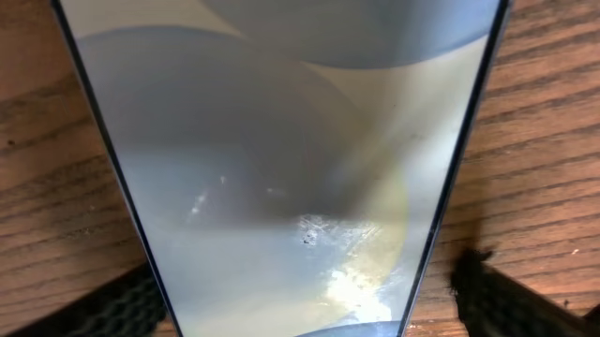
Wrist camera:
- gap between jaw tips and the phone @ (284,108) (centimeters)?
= 5.8
